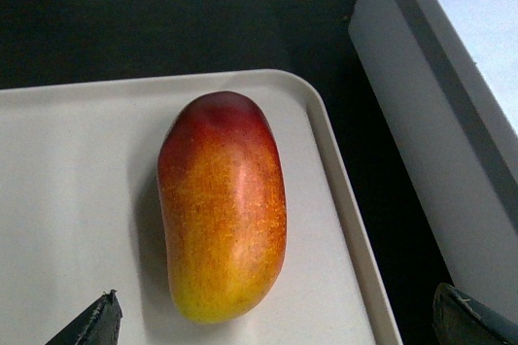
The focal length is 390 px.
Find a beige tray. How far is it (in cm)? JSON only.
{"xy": [17, 211], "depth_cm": 21.3}
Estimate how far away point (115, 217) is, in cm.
21.4
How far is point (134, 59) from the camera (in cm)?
27.1
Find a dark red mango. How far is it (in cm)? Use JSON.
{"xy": [222, 207], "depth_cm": 16.1}
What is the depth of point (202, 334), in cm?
18.8
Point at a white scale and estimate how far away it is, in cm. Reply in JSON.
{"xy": [465, 114], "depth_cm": 15.6}
